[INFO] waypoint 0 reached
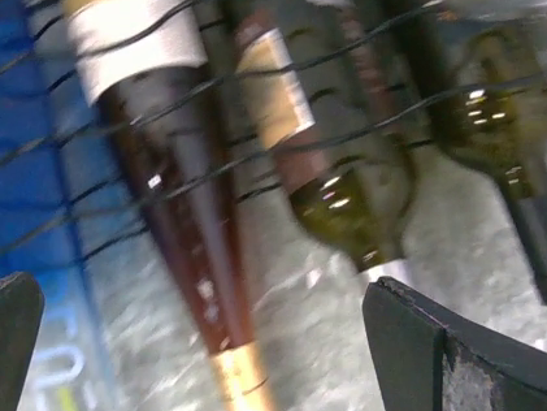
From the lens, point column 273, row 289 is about 364 mm away.
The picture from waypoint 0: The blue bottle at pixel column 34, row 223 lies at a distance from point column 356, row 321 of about 203 mm.
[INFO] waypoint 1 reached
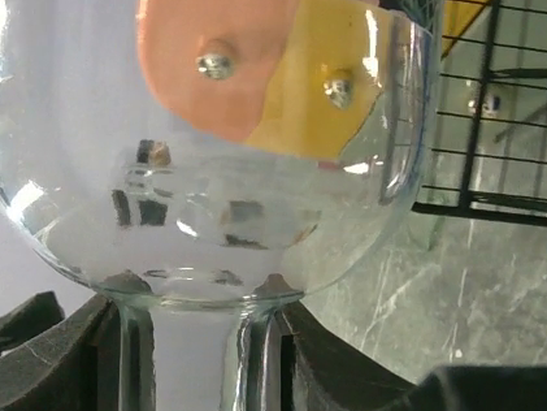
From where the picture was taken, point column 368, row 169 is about 93 mm away.
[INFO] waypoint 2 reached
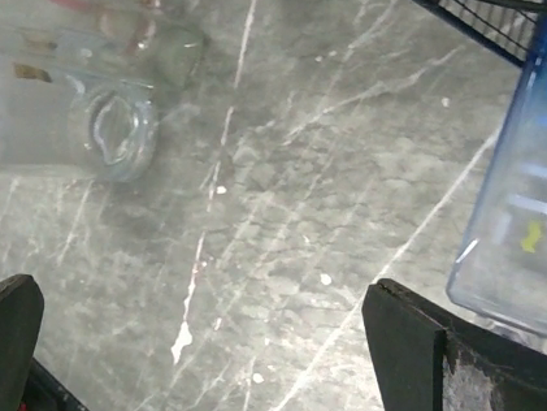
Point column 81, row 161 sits 449 mm from the camera.
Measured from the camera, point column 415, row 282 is 335 mm away.
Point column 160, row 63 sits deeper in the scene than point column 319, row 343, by 69 mm.
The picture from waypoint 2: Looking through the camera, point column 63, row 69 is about 408 mm away.
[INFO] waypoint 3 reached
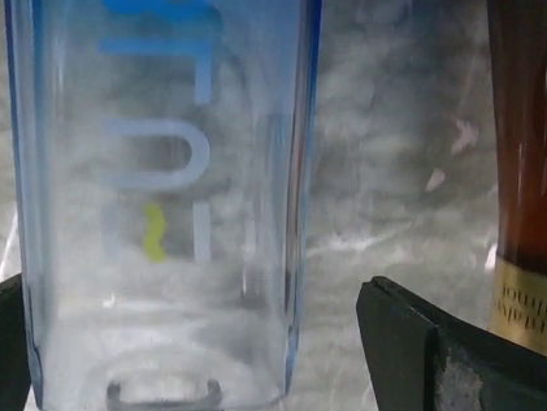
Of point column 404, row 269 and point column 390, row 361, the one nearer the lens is point column 390, row 361.
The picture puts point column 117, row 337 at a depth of 124 mm.
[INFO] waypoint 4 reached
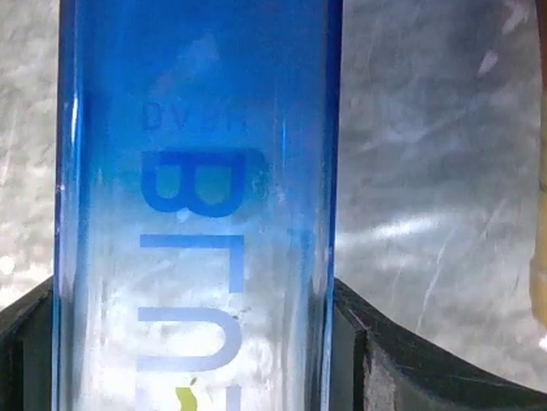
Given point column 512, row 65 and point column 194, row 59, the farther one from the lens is point column 512, row 65.
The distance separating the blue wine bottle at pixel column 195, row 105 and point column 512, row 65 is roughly 116 mm.
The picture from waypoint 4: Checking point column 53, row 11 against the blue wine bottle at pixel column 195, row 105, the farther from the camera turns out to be point column 53, row 11.
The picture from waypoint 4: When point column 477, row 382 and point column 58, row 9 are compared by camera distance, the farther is point column 58, row 9.
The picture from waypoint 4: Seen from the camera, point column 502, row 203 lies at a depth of 191 mm.
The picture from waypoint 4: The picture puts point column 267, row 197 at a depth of 116 mm.
